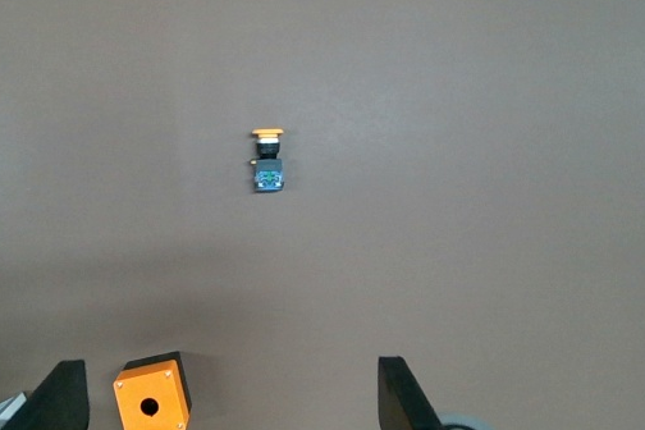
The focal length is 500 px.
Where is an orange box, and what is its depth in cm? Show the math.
Location: (152, 397)
Edges: (118, 405), (187, 390)
Size in pixels = √((187 − 118)² + (405 − 390)²) = 71 px
Actual size ≈ 8.2 cm
Distance from the camera = focal length × actual size ÷ size in pixels = 500 × 8.2 ÷ 71 = 57.7 cm
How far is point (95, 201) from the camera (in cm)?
63.4
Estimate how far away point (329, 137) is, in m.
0.633
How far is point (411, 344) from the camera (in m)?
0.648
